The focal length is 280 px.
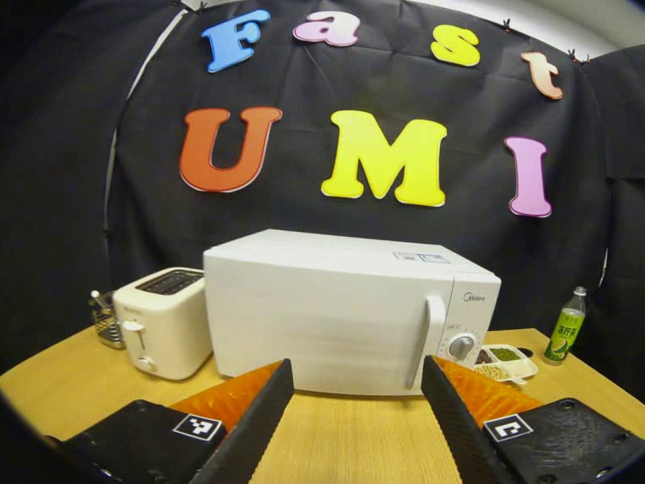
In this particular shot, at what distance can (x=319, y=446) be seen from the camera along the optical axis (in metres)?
0.239

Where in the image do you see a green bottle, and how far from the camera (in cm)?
(565, 333), 35.3 cm

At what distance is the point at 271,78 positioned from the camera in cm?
66.7

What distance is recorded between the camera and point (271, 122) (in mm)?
683

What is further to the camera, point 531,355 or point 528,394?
point 531,355

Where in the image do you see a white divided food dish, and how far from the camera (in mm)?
(507, 359), 413 mm

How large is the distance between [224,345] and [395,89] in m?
0.813

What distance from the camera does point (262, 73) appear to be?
66.4cm

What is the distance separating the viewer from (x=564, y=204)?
61.1 cm

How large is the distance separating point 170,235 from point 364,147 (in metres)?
0.617

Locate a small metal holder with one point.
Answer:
(108, 328)

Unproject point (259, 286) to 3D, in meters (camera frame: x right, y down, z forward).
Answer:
(-0.077, 0.061, 0.321)

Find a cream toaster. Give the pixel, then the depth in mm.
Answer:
(161,322), 313 mm

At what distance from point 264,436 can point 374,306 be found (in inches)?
9.39

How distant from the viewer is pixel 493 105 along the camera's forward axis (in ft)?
2.057

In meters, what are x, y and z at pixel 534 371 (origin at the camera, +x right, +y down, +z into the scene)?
(0.393, 0.286, 0.347)

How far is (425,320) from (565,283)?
73.6cm

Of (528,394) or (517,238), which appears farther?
(517,238)

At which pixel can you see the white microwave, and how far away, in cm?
(331, 309), 31.6 cm

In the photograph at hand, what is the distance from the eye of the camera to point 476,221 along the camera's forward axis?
65.8cm

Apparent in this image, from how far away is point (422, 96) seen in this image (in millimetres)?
656

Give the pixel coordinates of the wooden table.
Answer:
(348, 463)

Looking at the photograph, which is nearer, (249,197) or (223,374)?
(223,374)
